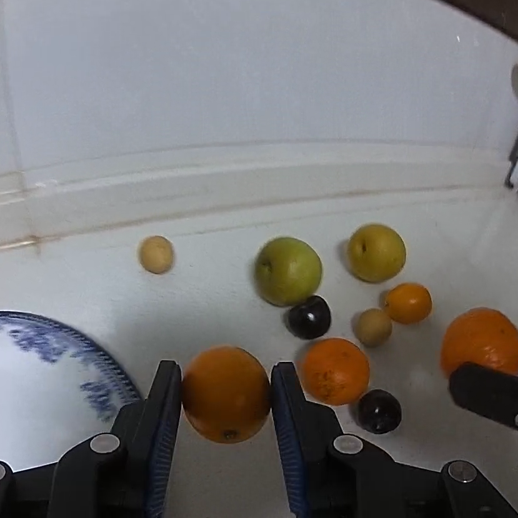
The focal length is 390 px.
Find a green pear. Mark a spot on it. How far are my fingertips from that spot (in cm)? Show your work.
Where the fingertips would meet: at (224, 374), depth ≈ 13.1 cm
Green pear: at (287, 266), depth ≈ 25.3 cm
Forward = object depth - fingertip depth = 25.3 - 13.1 = 12.2 cm
Right of the fingertips ≈ 4.1 cm
Down from the fingertips ≈ -4.0 cm
Total distance = √(forward² + right² + down²) = √(12.2² + 4.1² + (-4.0)²) = 13.5 cm
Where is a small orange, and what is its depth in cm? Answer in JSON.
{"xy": [485, 337], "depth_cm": 13.5}
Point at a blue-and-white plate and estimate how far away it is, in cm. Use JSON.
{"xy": [2, 385], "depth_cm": 19.9}
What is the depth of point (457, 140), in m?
0.444
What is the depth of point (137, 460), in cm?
7.6
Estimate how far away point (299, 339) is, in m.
0.257
